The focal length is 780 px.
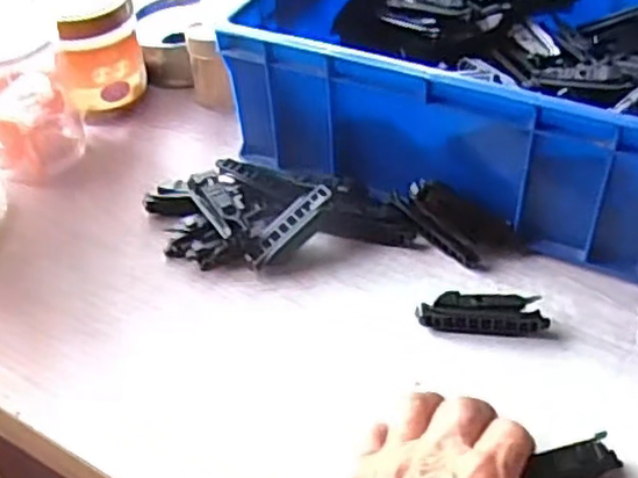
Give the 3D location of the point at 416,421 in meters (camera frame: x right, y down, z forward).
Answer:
(0.051, 0.096, 0.408)

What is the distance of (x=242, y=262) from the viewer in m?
0.555

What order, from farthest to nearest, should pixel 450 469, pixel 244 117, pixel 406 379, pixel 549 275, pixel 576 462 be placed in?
pixel 244 117
pixel 549 275
pixel 406 379
pixel 576 462
pixel 450 469

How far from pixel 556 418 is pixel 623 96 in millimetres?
248

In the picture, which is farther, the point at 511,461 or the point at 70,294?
the point at 70,294

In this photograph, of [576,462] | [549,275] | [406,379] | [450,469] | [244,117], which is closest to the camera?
[450,469]

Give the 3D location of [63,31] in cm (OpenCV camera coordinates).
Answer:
(-20.1, -16.3, 61.1)

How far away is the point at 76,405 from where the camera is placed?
481mm

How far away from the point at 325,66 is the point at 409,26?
18.1 cm

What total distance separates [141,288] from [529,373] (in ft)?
0.884

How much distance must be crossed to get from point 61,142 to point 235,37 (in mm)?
181

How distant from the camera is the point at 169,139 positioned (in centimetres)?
68.5

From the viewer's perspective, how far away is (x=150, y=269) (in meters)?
0.566

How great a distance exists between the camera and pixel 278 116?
592 millimetres

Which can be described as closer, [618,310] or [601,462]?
[601,462]

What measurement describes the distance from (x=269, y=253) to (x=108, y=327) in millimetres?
120

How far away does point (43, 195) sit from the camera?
0.619 meters

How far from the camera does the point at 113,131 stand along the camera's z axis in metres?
0.690

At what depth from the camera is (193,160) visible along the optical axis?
65.6 cm

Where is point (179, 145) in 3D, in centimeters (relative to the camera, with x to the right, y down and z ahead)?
(-12.1, -8.1, 67.5)

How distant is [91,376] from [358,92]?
259 millimetres

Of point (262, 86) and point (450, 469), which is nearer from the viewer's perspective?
point (450, 469)

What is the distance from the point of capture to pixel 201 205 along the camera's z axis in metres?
0.563
